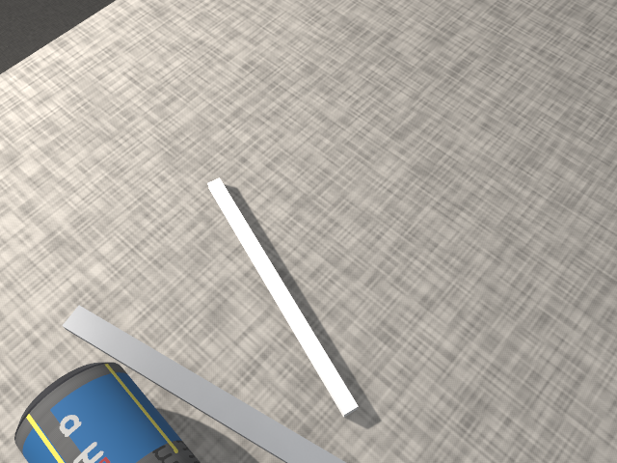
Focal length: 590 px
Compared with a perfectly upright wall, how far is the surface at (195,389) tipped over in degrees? 90
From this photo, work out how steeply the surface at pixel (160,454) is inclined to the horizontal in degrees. 41
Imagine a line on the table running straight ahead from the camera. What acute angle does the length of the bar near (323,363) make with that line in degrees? 30
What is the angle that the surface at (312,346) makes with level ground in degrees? 1
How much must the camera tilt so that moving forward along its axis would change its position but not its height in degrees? 60
